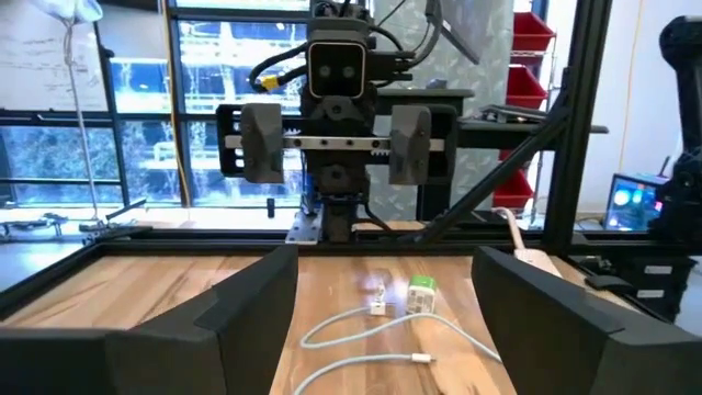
gripper to the small plug at (420, 359) move?? left right up down fwd back
In cm, please. right by 5.4 centimetres, down by 20.6 centimetres and forward by 17.5 centimetres
